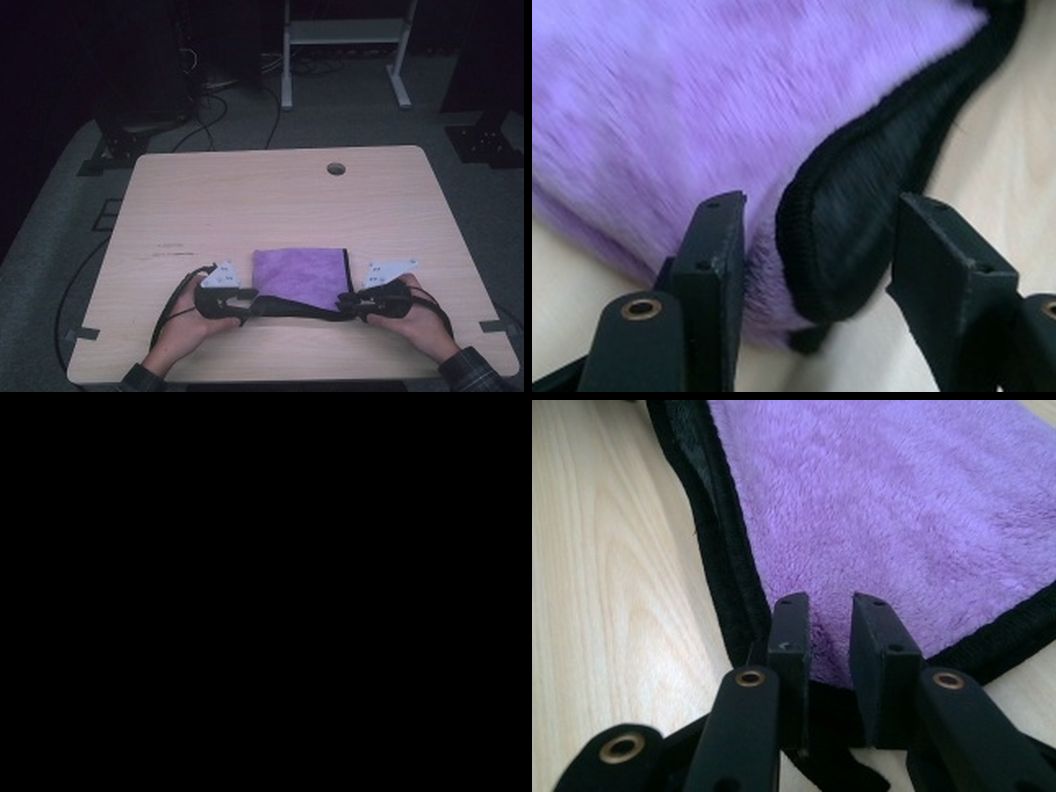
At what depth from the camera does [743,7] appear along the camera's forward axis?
7.25 inches

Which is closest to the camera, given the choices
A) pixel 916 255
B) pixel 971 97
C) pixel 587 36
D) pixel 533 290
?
pixel 916 255

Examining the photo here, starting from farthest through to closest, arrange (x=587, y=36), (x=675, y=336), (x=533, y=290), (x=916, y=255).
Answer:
(x=587, y=36), (x=533, y=290), (x=916, y=255), (x=675, y=336)

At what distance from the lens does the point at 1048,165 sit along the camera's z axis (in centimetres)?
18.9

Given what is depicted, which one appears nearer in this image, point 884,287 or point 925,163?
point 884,287

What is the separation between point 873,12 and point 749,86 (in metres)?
0.067

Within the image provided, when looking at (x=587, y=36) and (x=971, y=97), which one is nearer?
(x=587, y=36)

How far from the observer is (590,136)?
0.141 meters

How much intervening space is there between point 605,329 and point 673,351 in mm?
11

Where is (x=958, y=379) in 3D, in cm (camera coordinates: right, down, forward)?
(2.7, 3.0, 7.7)

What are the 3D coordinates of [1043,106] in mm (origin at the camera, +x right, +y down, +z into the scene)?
(108, -39, 208)

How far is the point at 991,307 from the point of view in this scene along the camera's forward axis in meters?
0.073

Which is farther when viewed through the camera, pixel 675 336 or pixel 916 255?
pixel 916 255

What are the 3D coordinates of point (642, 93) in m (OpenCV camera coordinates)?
(-0.049, -0.033, 0.151)

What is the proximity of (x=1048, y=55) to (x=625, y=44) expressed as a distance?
192mm

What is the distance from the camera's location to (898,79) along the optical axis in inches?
6.94

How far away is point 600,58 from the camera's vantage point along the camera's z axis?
0.156 meters

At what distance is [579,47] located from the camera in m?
0.157

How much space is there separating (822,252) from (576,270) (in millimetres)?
74

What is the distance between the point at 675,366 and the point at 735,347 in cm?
2.4

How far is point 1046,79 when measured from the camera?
0.219m

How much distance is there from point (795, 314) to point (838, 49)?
0.112 metres

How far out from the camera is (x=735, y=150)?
5.80 inches
